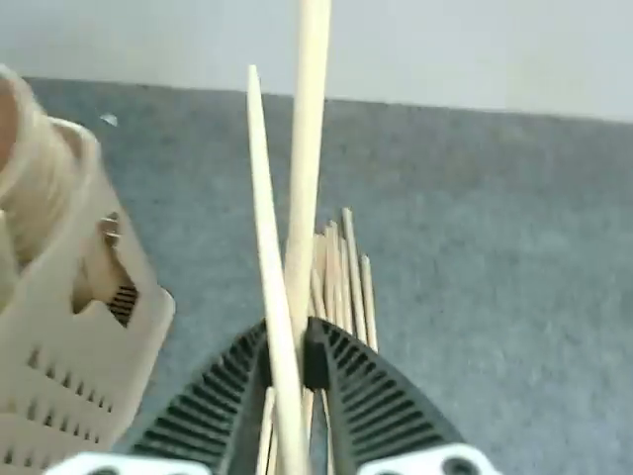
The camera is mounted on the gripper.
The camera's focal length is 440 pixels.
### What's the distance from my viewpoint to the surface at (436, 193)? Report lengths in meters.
Looks like 0.381 m.

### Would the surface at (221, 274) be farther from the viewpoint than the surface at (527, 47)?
no

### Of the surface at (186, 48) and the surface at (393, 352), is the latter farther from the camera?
no

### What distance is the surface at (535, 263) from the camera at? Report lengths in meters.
The depth is 0.357 m.

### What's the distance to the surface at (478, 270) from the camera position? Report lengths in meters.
The depth is 0.348 m.

